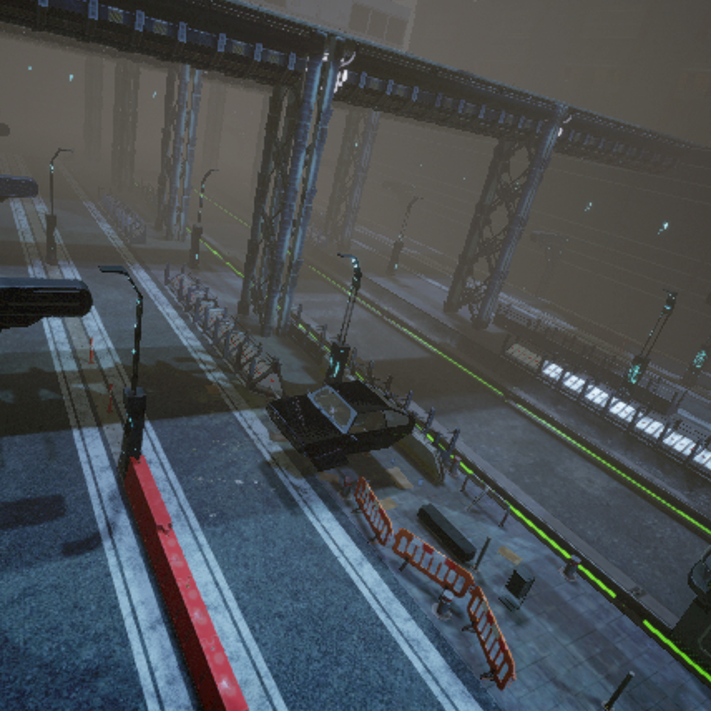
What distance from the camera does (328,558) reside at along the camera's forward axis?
1275cm

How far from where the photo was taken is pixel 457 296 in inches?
1325

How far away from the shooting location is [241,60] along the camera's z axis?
59.8ft

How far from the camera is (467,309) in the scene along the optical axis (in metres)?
35.6

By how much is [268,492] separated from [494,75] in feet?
207

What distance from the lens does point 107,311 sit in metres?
22.3

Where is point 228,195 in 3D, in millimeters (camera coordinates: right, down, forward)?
(-13698, -17016, 55552)

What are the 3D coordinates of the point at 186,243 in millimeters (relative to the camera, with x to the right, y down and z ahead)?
(-11494, -7569, 34953)

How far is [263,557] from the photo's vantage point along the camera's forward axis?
12231 mm

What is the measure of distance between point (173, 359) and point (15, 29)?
66.5 feet

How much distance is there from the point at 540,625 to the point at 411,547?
3312 millimetres

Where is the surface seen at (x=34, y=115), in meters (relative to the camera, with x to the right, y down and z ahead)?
(-47.15, -35.14, 73.51)

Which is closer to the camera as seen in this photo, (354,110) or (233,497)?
(233,497)

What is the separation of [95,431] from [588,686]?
13.7m

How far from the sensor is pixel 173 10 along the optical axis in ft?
52.7

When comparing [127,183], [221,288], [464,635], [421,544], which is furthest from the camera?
[127,183]

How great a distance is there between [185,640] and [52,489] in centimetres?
547

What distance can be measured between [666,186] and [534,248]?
32.1ft

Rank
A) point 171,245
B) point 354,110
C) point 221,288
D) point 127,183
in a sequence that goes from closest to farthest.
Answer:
point 221,288 < point 171,245 < point 354,110 < point 127,183

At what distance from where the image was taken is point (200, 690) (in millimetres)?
8907

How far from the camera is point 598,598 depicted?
46.1ft

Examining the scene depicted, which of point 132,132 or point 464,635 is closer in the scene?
point 464,635

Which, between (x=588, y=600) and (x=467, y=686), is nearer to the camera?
(x=467, y=686)
